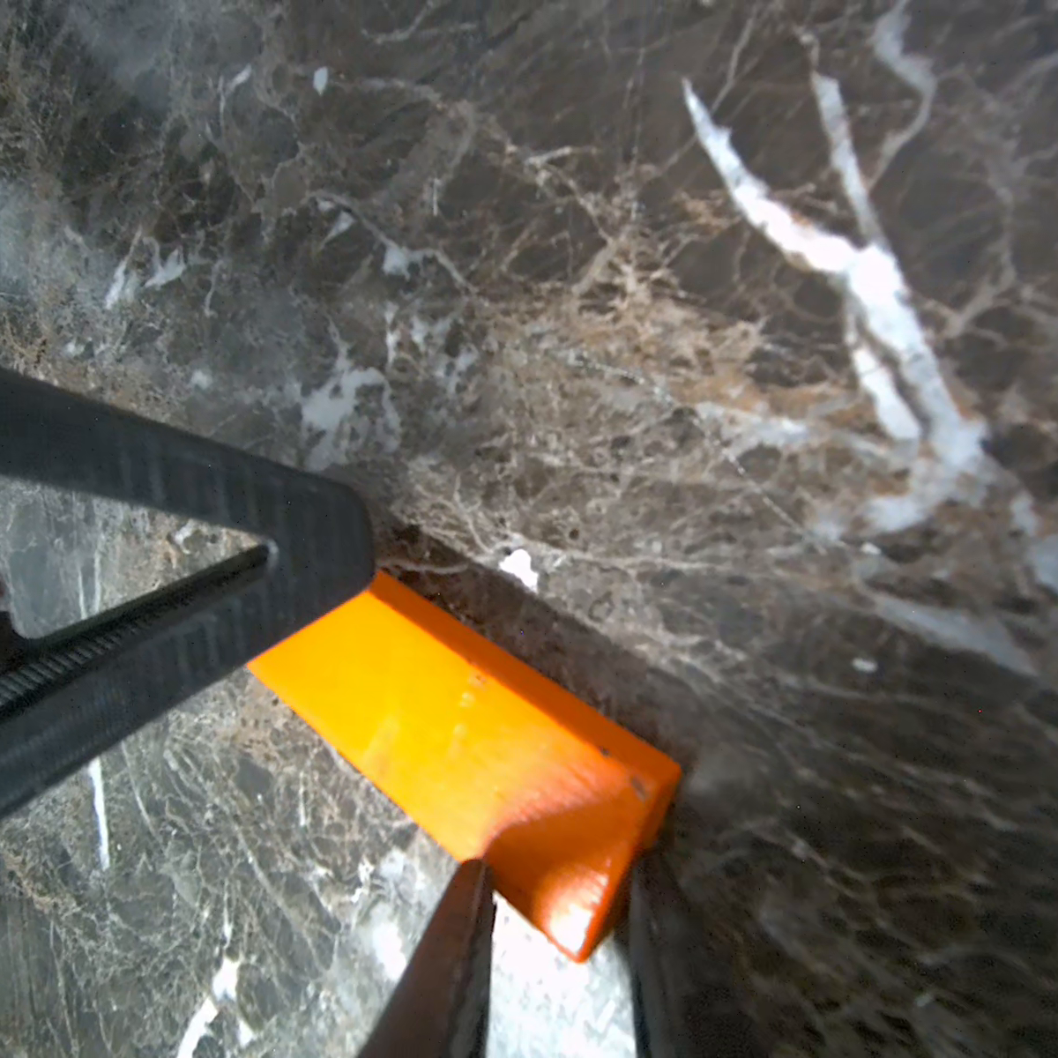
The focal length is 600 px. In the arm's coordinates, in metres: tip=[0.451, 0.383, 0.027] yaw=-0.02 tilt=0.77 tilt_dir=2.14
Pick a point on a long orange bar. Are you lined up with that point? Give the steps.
Long orange bar: pixel (534, 787)
Going straight down, the gripper lands at: (556, 882)
Error right in the picture ~ -0.001 m
Error up in the picture ~ 0.014 m
Picture right, in the arm's axes = (cos(yaw), sin(yaw)) = (cos(-0.02), sin(-0.02)) = (1.000, -0.020)
Picture up, in the arm's axes = (-sin(yaw), cos(yaw)) = (0.020, 1.000)
Move = error right * picture right + error up * picture up = -0.001 * (1.000, -0.020) + 0.014 * (0.020, 1.000) = (-0.001, 0.014) m
Target = tip + move = (0.451, 0.383) + (-0.001, 0.014) = (0.450, 0.397) m
Length of the move = sqrt((-0.001)**2 + 0.014**2) = 0.014 m
Lined up (within 0.02 m)? 0.014 < 0.02, so yes
